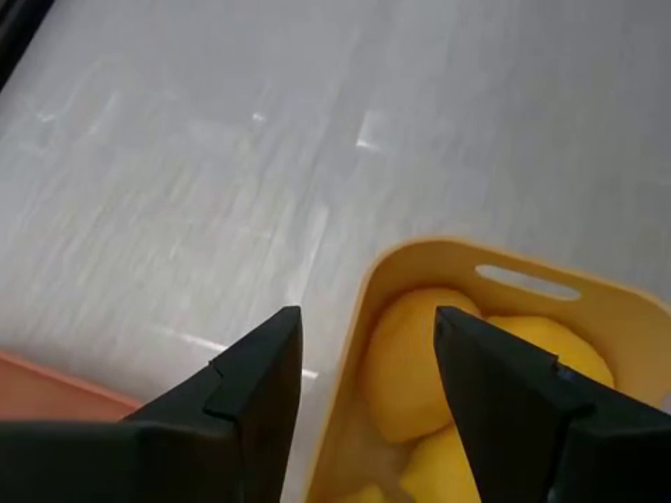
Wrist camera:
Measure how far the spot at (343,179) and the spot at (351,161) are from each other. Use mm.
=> 14 millimeters
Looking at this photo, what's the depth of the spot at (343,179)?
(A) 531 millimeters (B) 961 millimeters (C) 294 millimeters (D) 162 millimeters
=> C
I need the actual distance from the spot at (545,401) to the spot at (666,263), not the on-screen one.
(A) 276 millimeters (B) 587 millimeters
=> A
